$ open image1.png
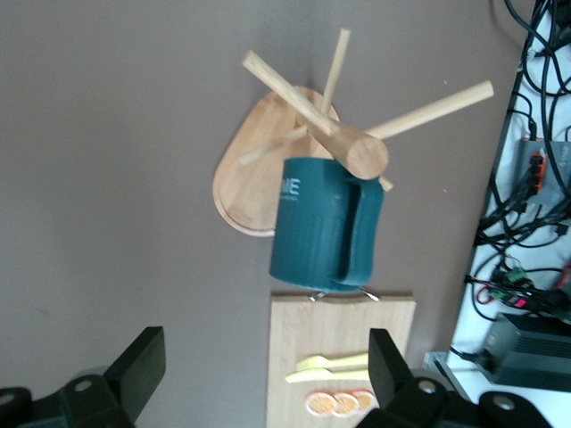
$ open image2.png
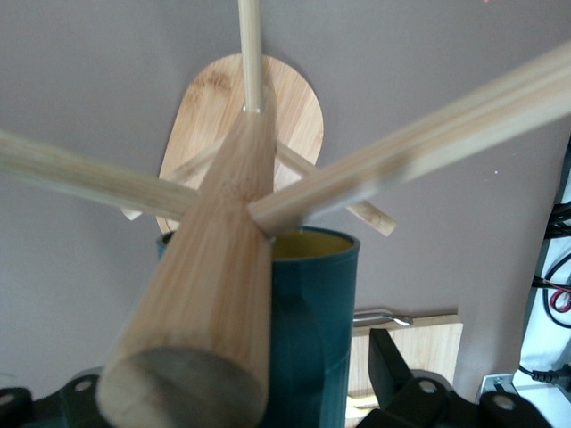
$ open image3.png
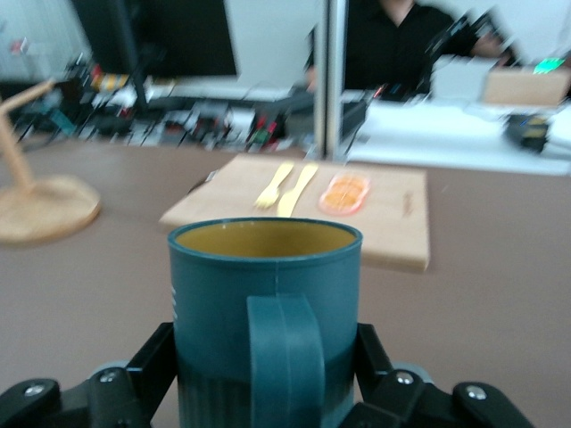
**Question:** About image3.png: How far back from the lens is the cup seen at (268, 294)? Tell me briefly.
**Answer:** Depth: 11.2 cm.

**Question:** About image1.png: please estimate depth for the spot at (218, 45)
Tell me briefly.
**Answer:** 42.6 cm from the camera.

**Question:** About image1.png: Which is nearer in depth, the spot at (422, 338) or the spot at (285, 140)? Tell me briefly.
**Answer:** The spot at (285, 140) is closer to the camera.

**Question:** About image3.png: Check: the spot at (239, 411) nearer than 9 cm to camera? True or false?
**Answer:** False.

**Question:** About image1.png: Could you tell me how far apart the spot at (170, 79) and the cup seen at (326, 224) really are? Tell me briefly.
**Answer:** My estimate is 31.6 cm.

